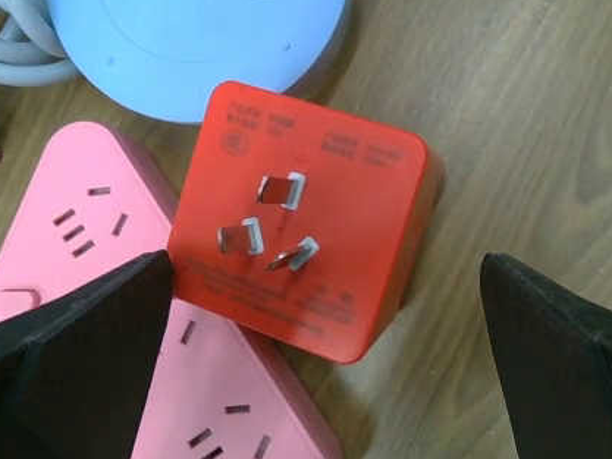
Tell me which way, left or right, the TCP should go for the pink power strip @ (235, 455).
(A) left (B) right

A

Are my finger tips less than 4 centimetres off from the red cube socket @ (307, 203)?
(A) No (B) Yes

B

